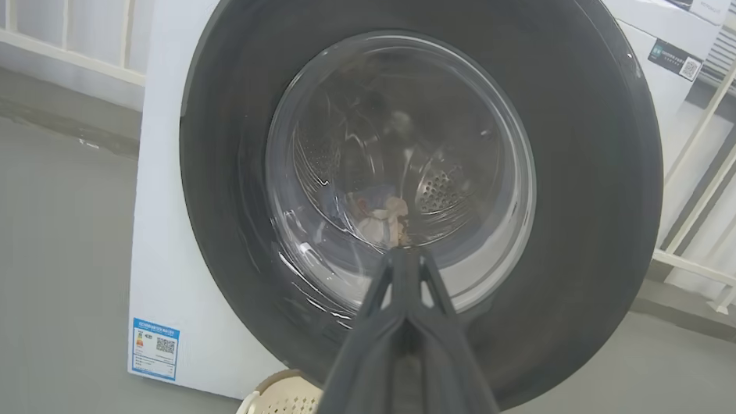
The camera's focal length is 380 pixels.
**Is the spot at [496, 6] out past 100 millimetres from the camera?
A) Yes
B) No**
A

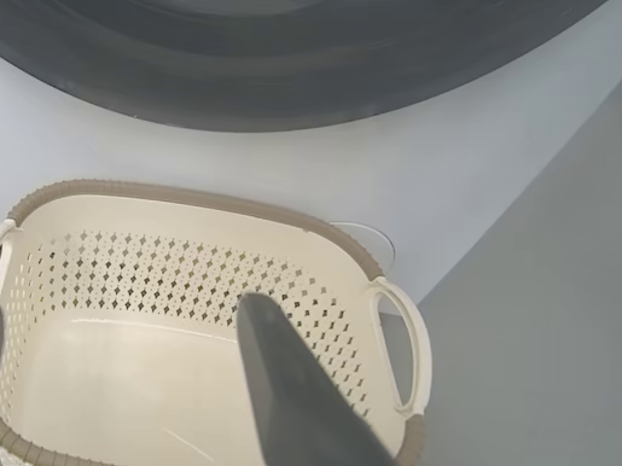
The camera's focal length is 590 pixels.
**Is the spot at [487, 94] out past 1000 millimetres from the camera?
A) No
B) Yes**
A

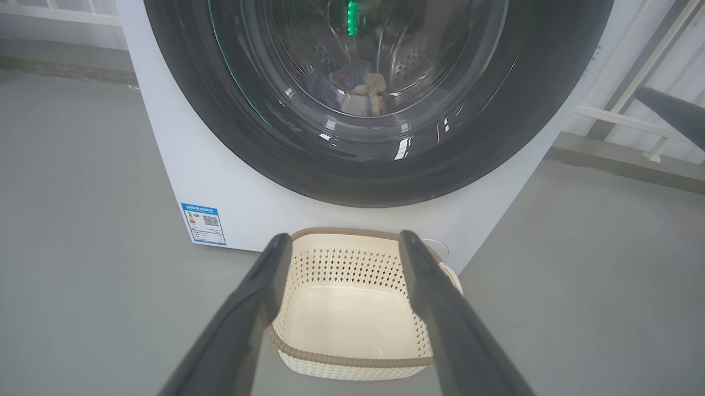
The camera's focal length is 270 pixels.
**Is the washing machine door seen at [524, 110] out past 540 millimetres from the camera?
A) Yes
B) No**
B

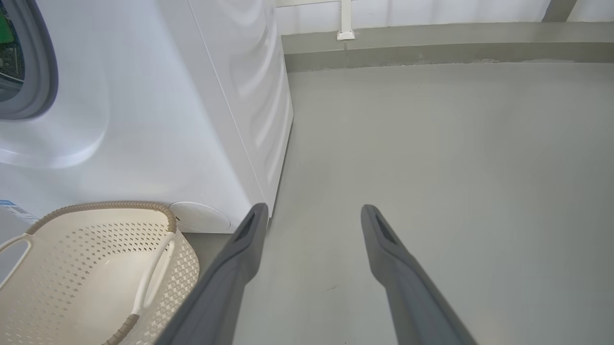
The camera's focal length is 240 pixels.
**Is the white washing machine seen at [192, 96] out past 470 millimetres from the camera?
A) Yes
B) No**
B

